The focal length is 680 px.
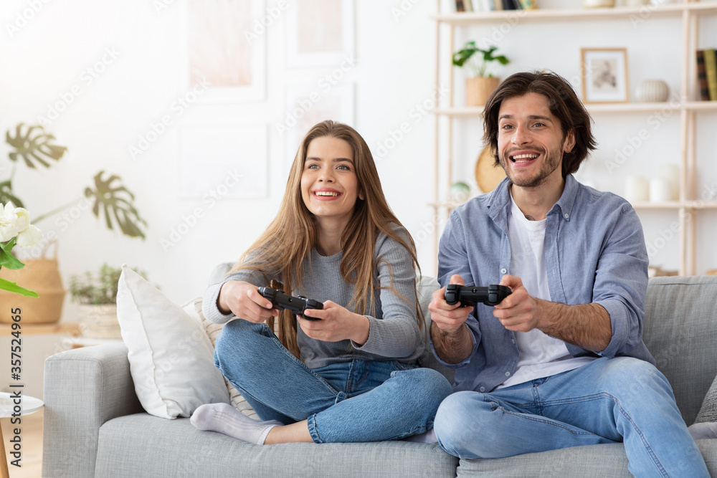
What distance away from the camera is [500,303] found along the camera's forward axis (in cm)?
131

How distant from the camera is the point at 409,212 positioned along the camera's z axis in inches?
135

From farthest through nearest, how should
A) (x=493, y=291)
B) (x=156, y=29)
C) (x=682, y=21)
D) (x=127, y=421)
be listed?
(x=156, y=29), (x=682, y=21), (x=127, y=421), (x=493, y=291)

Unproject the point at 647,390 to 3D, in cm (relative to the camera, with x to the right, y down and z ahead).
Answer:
(55, 29, 129)

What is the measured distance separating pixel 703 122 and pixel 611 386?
7.42 feet

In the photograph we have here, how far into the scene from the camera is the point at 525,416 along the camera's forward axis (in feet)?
4.51

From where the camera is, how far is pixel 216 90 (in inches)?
141

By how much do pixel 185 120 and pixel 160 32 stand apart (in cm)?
49

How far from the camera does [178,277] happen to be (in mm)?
3619

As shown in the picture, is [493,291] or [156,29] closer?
[493,291]

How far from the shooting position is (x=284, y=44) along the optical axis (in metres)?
3.51

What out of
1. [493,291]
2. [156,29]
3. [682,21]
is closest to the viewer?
[493,291]

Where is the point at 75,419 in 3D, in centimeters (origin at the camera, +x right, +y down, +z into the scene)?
(-67, 43, 160)

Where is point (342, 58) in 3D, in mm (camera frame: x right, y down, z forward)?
(-82, -914, 3441)

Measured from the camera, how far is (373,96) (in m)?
3.43

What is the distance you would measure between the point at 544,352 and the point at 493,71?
2.08 m

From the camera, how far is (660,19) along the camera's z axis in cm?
317

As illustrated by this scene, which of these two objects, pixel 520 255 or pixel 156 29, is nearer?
pixel 520 255

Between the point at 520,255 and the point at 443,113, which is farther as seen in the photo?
the point at 443,113

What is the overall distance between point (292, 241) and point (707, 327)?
106 centimetres

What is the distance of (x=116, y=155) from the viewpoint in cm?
367

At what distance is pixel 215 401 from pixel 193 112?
2.22 m

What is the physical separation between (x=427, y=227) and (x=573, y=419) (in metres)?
2.02
